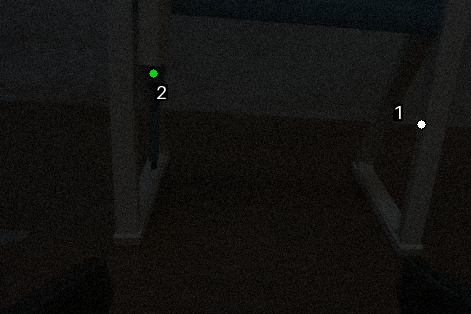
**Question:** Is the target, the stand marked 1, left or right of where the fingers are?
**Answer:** right

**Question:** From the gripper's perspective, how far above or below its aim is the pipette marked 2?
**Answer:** 0.009 meters up

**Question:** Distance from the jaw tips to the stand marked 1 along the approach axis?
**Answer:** 0.218 meters

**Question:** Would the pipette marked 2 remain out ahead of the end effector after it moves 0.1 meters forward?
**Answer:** yes

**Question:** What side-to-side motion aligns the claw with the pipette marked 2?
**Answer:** 0.083 meters left

